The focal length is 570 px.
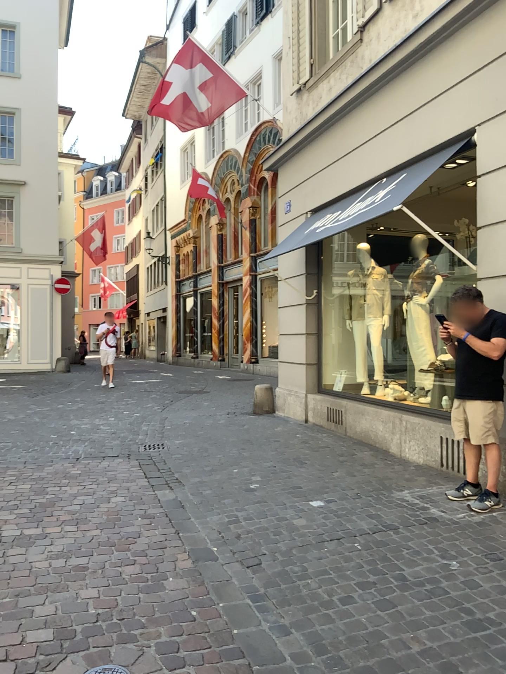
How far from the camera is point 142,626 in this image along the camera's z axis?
2473 millimetres

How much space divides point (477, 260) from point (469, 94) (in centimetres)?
135

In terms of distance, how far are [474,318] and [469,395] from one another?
1.76 ft

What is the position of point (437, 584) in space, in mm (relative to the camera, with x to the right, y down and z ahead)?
(916, 1247, 2832)

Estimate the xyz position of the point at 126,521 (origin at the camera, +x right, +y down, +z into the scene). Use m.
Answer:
(-0.85, 1.25, 3.79)

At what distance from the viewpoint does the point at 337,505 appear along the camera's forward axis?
406 cm

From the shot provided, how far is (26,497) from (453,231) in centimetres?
392

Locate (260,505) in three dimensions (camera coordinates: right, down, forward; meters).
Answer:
(0.05, 1.24, 4.12)

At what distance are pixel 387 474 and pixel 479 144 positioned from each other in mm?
2765

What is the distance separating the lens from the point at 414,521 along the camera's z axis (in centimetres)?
369

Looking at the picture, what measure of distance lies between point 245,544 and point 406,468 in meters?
2.10

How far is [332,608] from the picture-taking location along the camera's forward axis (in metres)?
2.64

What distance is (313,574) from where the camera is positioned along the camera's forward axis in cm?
299

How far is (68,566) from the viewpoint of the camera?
3064 millimetres

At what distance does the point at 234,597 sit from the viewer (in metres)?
2.77

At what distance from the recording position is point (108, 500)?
4242 millimetres

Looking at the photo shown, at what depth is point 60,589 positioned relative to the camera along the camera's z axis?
9.16 ft
